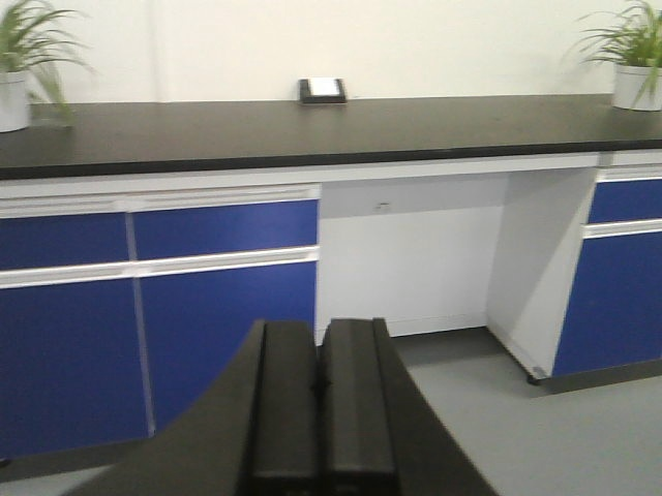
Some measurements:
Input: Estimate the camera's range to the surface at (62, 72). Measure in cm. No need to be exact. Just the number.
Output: 143
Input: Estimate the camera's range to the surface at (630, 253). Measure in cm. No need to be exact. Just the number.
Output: 133
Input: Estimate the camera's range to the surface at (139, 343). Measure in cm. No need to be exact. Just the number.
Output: 108
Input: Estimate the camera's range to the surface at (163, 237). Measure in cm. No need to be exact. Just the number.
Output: 102
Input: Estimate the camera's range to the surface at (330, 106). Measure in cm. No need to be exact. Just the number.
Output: 154
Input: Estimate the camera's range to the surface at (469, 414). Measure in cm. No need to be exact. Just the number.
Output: 139
